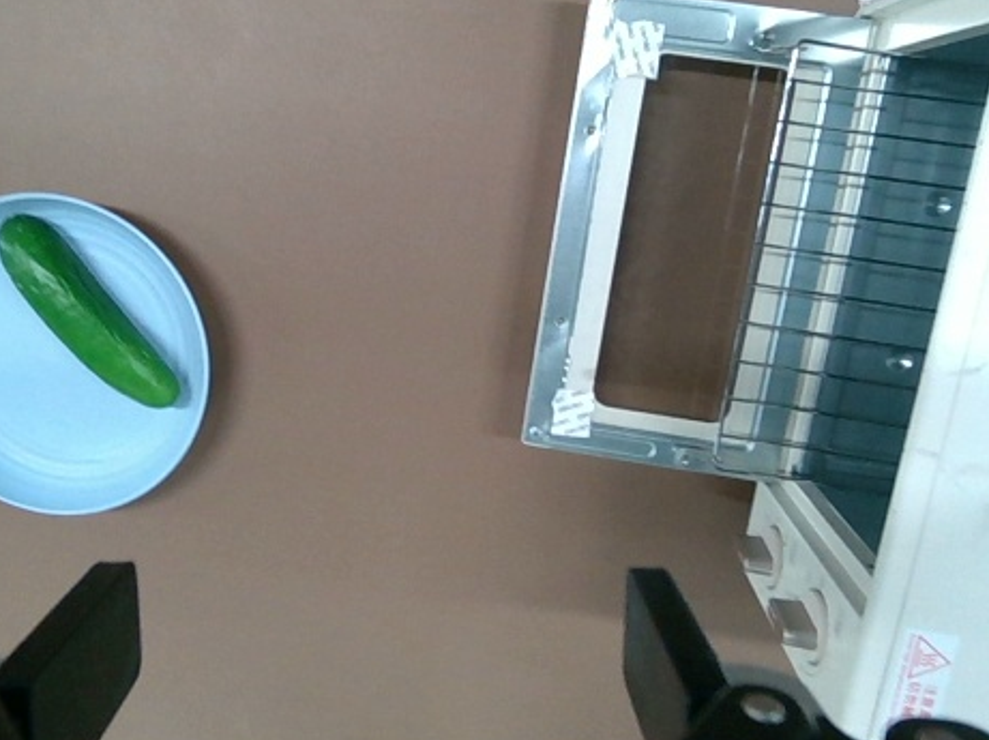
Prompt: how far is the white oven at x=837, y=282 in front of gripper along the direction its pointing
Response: 35.0 centimetres

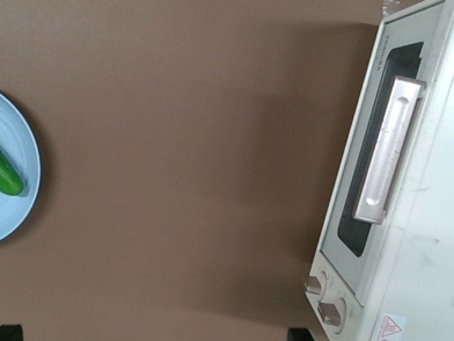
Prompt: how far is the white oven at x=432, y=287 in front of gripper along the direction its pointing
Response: 24.0 centimetres

